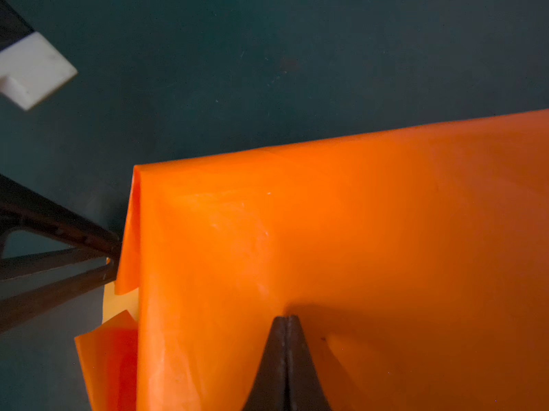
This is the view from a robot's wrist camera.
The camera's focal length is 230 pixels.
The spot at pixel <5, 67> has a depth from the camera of 10 cm.
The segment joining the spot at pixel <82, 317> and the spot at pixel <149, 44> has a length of 22 cm.
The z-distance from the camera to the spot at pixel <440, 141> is 11 cm.
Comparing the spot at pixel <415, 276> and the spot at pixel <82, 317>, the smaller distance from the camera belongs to the spot at pixel <415, 276>.
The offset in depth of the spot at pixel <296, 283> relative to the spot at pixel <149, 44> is -10 cm.
